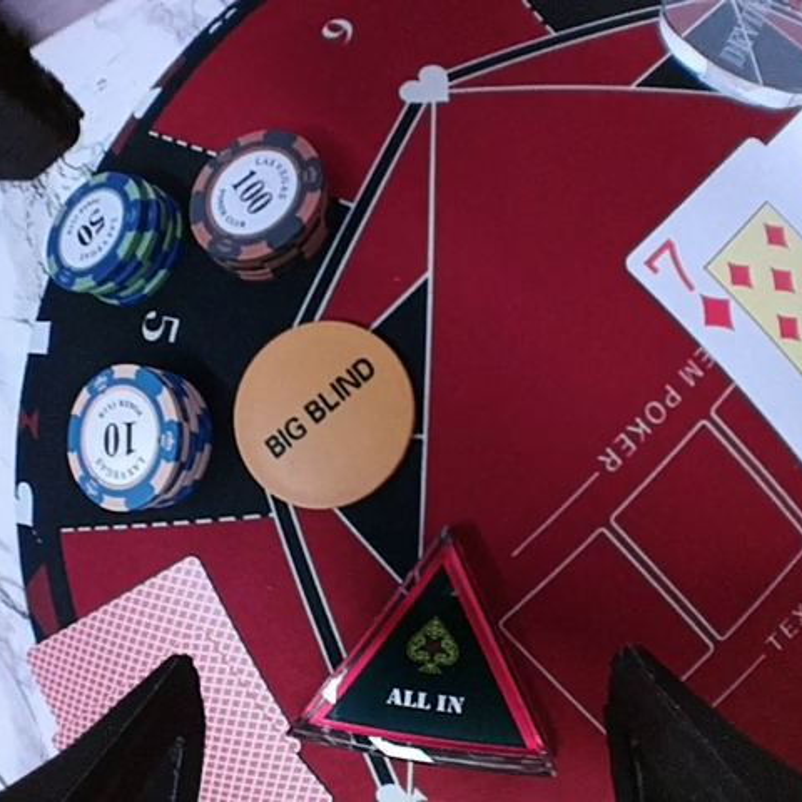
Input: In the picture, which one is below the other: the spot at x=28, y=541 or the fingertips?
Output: The fingertips
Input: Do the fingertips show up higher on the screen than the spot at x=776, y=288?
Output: No
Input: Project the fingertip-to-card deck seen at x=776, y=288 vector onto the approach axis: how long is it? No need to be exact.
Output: 7cm
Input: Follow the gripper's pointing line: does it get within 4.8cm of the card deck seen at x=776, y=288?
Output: No
